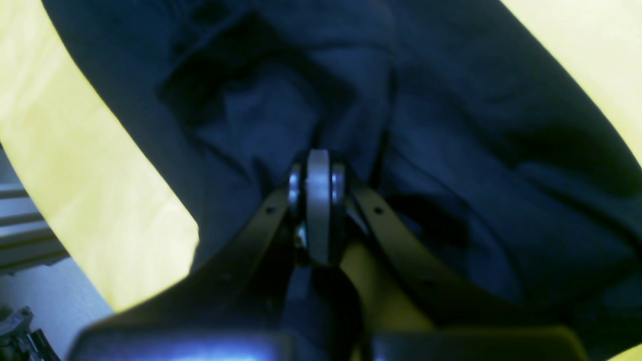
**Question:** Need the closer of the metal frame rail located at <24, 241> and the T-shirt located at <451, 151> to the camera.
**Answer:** That would be the T-shirt.

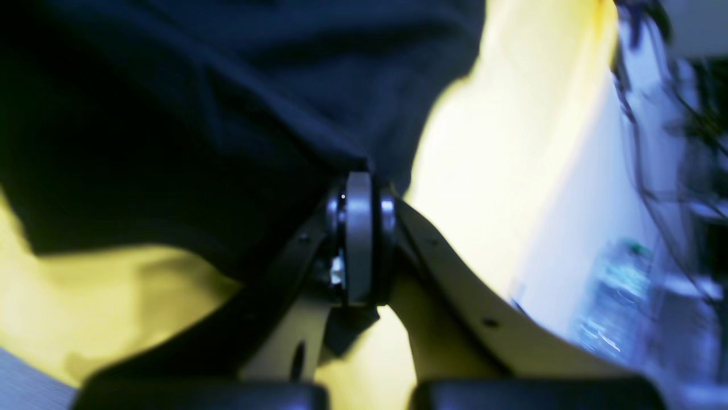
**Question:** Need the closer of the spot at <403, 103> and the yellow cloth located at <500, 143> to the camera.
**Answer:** That would be the spot at <403, 103>.

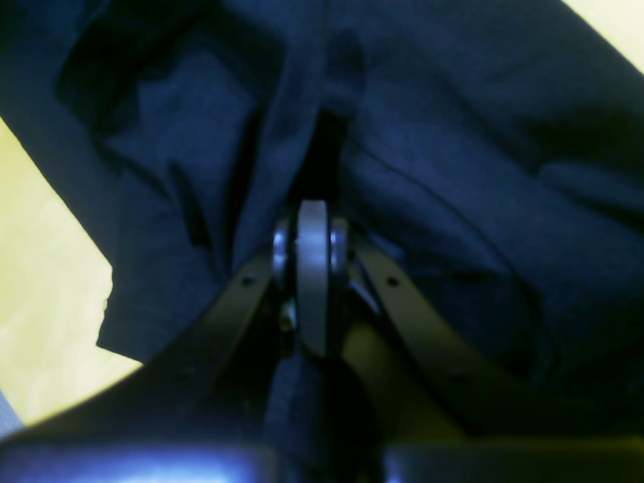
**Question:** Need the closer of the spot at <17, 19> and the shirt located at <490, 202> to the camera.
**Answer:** That would be the shirt located at <490, 202>.

